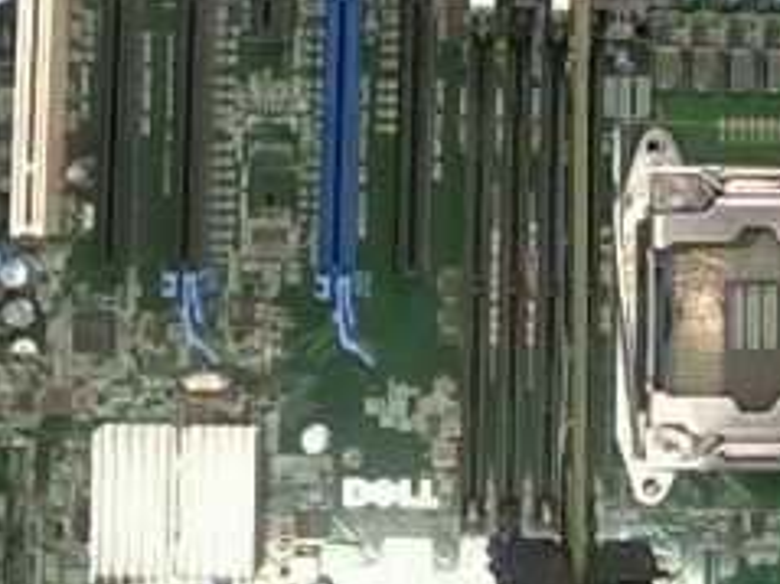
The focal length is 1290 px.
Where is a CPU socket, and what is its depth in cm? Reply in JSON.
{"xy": [758, 357], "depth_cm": 35.6}
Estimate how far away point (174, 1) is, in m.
0.358
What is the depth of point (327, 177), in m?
0.348
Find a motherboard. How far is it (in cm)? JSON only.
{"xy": [540, 37], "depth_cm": 35.9}
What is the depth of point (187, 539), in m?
0.345
